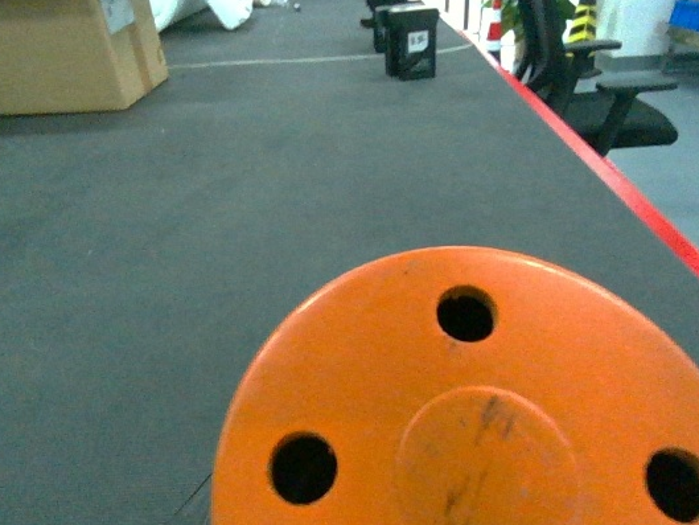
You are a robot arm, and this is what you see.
the orange cap seen at (482, 437) vs the spot at pixel (98, 62) nearer camera - The orange cap seen at (482, 437)
the spot at pixel (605, 167) camera distance - 72.6cm
camera depth of the spot at pixel (274, 138) - 88.9cm
shallower of the spot at pixel (109, 62) and the spot at pixel (64, 405) - The spot at pixel (64, 405)
